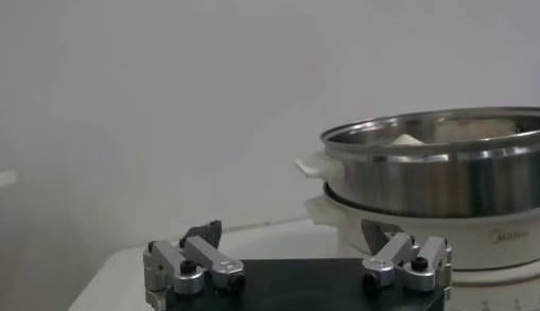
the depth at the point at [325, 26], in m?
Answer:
0.716 m.
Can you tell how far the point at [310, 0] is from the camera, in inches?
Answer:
27.6 in.
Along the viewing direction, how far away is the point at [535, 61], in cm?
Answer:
77.2 cm.
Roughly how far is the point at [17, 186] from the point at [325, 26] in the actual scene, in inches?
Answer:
28.0 in.
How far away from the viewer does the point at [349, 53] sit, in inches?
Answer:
28.8 in.
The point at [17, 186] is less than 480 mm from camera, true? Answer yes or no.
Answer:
No.
